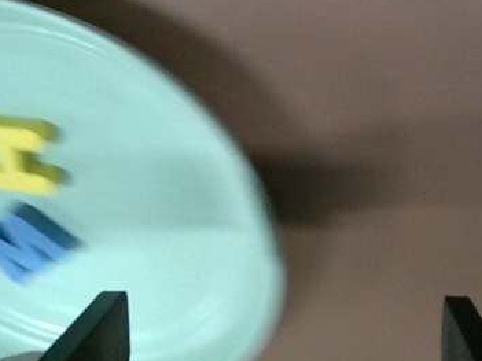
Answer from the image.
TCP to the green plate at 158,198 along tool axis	55 millimetres
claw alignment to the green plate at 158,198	Left 56 millimetres, up 26 millimetres
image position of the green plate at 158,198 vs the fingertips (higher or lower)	Higher
